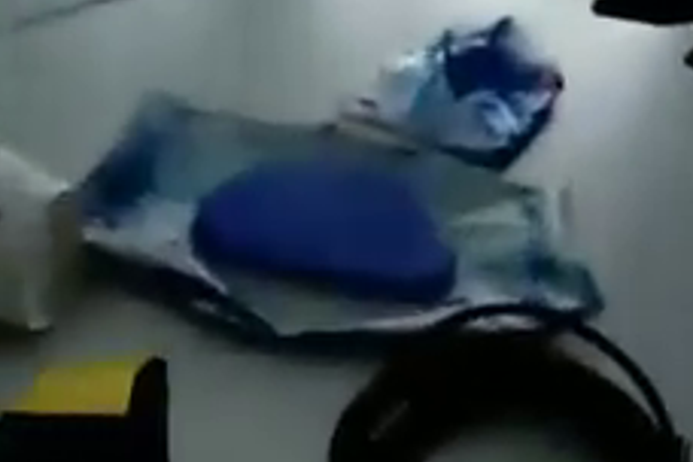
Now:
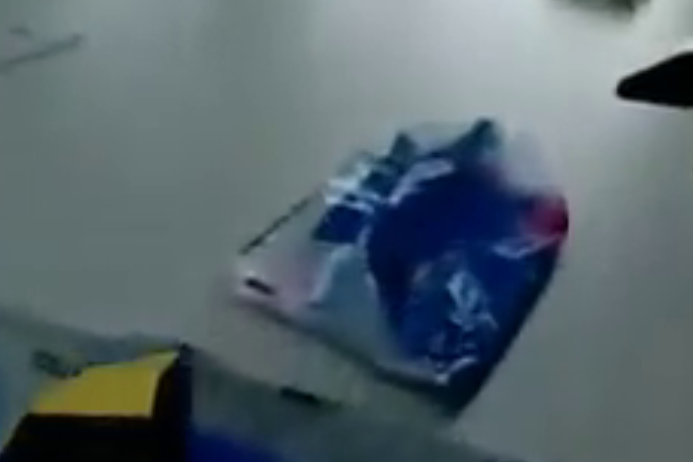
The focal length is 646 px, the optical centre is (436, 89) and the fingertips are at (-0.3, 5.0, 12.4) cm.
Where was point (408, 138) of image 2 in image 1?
[450, 35]
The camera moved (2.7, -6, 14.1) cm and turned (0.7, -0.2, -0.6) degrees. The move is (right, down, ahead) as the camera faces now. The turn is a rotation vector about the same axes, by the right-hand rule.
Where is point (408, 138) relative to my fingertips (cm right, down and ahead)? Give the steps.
Match in image 1: (450, 35)
Lens distortion: small
Corrected for the turn = (450, 35) rotated by (-0.7, 0.2, 0.6) degrees = (453, 43)
Disparity in y = 43 − 138 = -95 px
Pixels from centre = 43 − 89 = -46 px
Depth = (focal length × move down − pixels from centre × move ahead) ÷ disparity = (646 × (-6) − (-46) × 14.1) ÷ (-95) = (-3876 − (-648.6)) ÷ (-95) = -3227.4 ÷ (-95) = 34.0 cm
Right of the camera = (x − centre x) × depth ÷ focal length = (408 − 436) × 34.0 ÷ 646 = -1.5 cm
Down from the camera = (y − centre y) × depth ÷ focal length = (138 − 89) × 34.0 ÷ 646 = 2.6 cm
From the fingertips = (right, down, depth) − fingertips = (-1.5, 2.6, 34.0) − (-0.3, 5.0, 12.4) = (-1.2, -2.4, 21.6) cm
Between the fingers? no
